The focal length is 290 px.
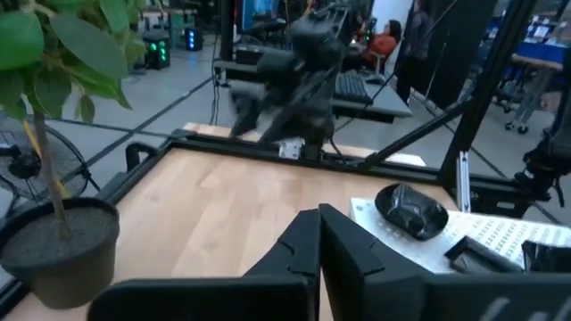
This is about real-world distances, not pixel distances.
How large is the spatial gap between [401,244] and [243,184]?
39.8 centimetres

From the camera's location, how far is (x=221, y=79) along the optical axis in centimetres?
120.8

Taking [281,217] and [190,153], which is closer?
[281,217]

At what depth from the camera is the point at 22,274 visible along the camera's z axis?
0.298 metres

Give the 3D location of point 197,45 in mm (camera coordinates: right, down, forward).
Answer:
(-1785, -2330, 5691)

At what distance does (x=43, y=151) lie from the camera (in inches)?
11.61

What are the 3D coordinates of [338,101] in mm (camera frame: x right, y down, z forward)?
(198, -242, 1123)

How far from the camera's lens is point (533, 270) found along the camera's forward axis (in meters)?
0.293

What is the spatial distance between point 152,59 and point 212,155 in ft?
16.160

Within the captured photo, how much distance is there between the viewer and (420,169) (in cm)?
79.6

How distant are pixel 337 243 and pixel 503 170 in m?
3.371

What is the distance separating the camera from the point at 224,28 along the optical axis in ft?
3.515

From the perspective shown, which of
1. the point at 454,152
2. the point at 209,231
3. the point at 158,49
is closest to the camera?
the point at 209,231

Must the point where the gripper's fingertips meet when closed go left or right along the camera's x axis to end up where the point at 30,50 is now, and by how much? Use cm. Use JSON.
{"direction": "left", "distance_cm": 16.4}

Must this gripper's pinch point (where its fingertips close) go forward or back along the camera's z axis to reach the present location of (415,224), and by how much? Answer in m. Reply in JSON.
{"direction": "forward", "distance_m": 0.218}

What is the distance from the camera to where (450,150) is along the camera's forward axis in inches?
28.67

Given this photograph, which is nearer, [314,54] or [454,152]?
[314,54]

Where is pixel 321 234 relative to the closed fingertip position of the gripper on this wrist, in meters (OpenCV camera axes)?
(0.000, 0.001, -0.026)

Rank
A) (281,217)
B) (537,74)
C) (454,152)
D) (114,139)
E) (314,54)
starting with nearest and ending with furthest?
(314,54) → (281,217) → (454,152) → (114,139) → (537,74)

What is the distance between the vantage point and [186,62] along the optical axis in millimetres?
5346

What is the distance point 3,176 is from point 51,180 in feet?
5.809

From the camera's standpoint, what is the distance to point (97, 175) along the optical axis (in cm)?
210.7

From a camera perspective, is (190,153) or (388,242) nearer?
(388,242)

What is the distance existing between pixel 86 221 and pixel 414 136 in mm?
683

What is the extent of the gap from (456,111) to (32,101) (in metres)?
0.751

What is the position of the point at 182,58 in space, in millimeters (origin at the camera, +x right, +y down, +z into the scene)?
(-2030, -2027, 5541)

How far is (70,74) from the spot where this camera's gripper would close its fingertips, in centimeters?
21.0
